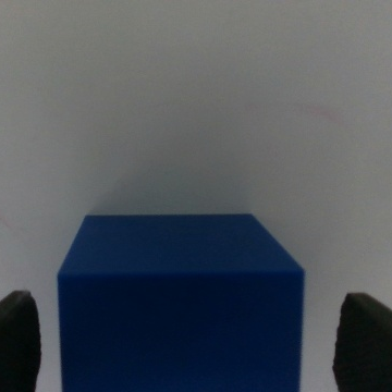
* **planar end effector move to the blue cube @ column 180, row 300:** 0.1 in to the left / 0.6 in up.
